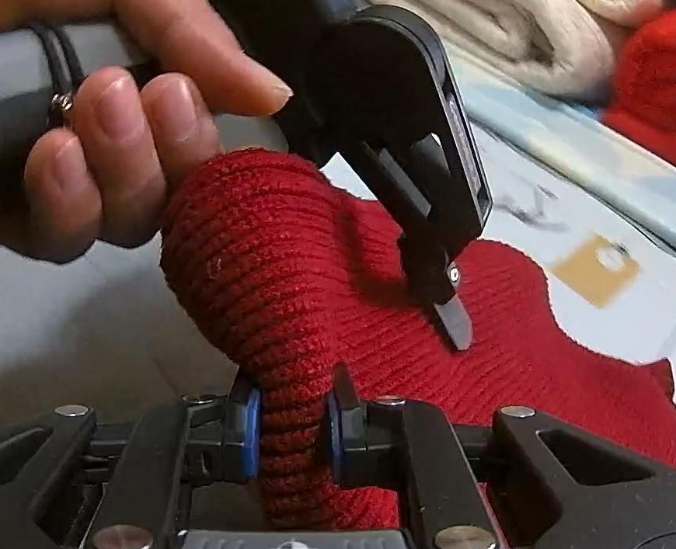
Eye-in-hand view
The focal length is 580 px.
The 3D distance between the spot at pixel 551,21 and the spot at pixel 611,103 comes to 17 cm.
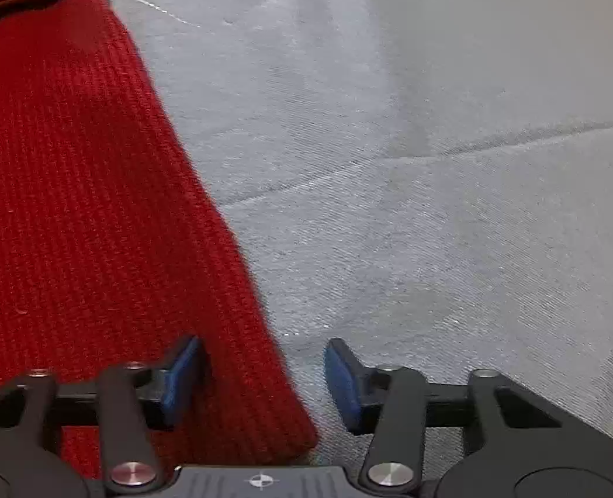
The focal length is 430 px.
The 3D distance between the spot at pixel 138,38 and the spot at pixel 529,73 comes to 26 cm.
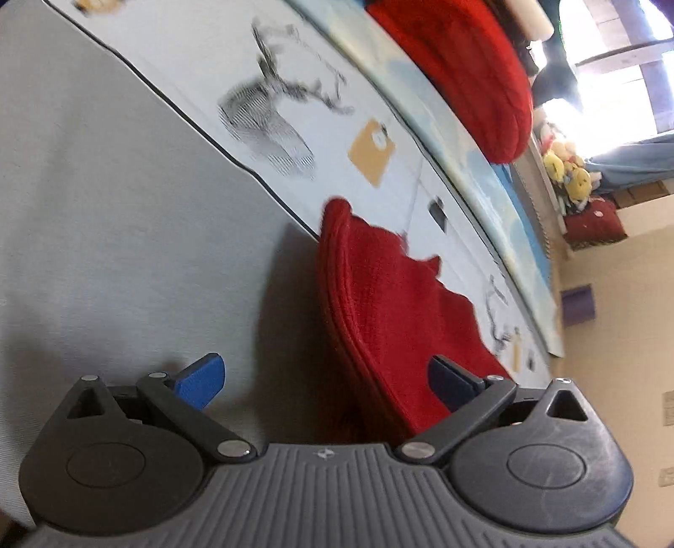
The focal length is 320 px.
The 3D distance between the spot at pixel 138,466 and the spot at pixel 551,194 comes to 167 cm.
